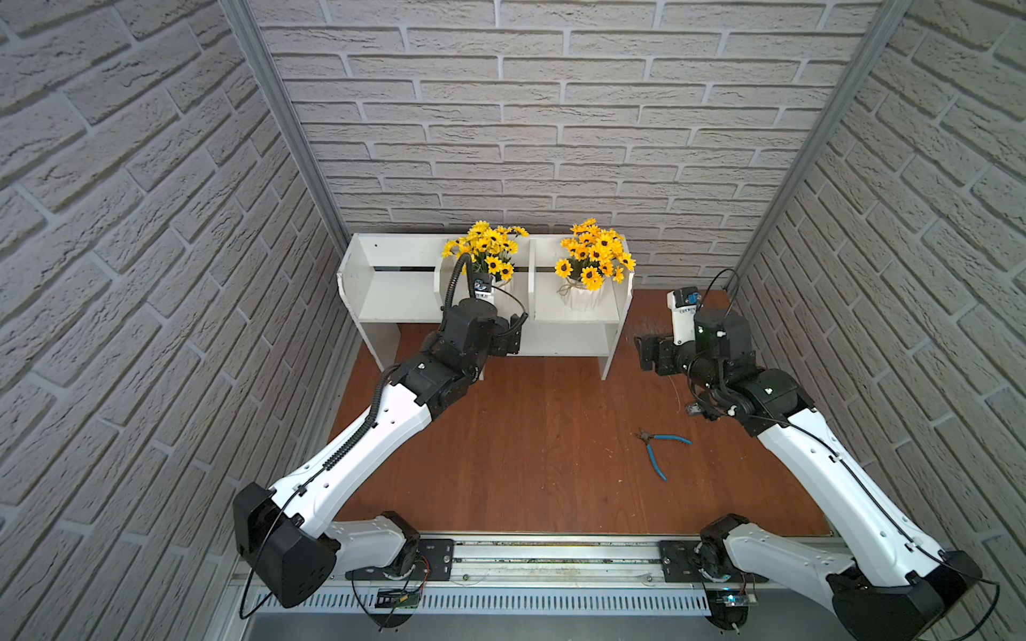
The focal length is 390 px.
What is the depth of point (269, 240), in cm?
82.3
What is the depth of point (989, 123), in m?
0.560
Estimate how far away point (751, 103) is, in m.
0.853
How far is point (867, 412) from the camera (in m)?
0.768
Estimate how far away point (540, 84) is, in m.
0.826
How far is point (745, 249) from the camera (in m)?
1.148
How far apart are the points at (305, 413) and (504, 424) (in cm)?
50.7
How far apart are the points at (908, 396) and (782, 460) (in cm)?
41.7
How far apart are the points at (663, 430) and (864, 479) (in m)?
0.515
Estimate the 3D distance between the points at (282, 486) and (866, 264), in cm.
104.0
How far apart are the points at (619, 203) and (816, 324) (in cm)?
56.0
